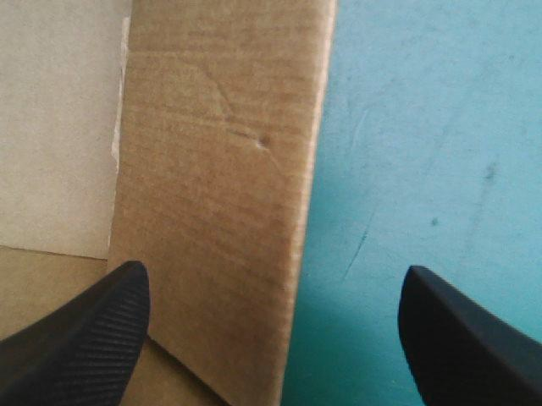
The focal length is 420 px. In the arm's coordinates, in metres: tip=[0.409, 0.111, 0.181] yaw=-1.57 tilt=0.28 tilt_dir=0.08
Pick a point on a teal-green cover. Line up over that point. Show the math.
Teal-green cover: pixel (428, 175)
Spot straight below the gripper: (275, 230)
Gap right in the image ≈ 0.076 m
Gap up in the image ≈ 0.030 m
Image right, in the arm's axes = (cos(yaw), sin(yaw)) = (cos(-1.57), sin(-1.57)) = (0.001, -1.000)
Image up, in the arm's axes = (-sin(yaw), cos(yaw)) = (1.000, 0.001)
Move = gap right · image right + gap up · image up = 0.076 · (0.001, -1.000) + 0.030 · (1.000, 0.001) = (0.030, -0.076) m
New position = tip + move = (0.409, 0.111) + (0.030, -0.076) = (0.439, 0.035) m
Length of the move = √(0.030² + (-0.076)²) = 0.082 m
Already lined up (within 0.02 m)? 0.082 ≥ 0.02, so no
